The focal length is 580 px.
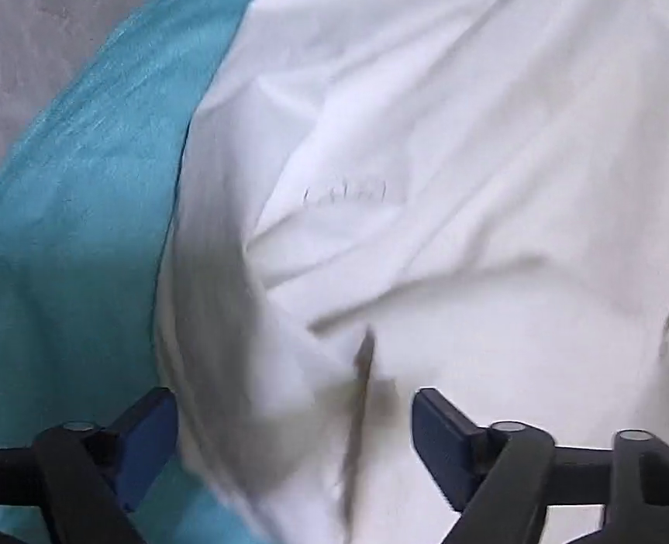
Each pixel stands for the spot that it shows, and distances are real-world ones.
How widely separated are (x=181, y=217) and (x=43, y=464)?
0.150 meters

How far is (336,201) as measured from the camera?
0.247 meters

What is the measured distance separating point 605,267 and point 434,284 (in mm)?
120

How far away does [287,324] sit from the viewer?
0.698 feet

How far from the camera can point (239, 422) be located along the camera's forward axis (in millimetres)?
209

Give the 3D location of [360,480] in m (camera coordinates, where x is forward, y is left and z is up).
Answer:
(0.223, -0.011, -0.084)

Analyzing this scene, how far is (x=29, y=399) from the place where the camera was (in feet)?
0.661

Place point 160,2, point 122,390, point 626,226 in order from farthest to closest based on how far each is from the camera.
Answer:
point 626,226, point 160,2, point 122,390

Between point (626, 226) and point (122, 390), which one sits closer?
point (122, 390)

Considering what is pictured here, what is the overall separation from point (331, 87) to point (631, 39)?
0.253 meters

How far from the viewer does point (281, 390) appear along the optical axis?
210mm

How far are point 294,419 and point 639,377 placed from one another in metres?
0.221

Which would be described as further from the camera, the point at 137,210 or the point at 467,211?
the point at 467,211

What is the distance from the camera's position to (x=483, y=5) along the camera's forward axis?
0.936 feet

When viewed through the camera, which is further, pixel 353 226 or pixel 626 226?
pixel 626 226

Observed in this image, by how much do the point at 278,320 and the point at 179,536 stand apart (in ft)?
0.321

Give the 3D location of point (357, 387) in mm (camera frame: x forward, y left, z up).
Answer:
(227, -9, -46)

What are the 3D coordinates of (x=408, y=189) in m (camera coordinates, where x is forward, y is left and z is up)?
(0.256, -0.033, 0.037)

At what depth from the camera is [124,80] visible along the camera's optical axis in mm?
242

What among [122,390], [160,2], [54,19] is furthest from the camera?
[54,19]

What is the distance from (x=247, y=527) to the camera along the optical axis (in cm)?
21.8

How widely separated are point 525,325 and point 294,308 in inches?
4.66

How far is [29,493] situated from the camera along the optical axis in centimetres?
8.4
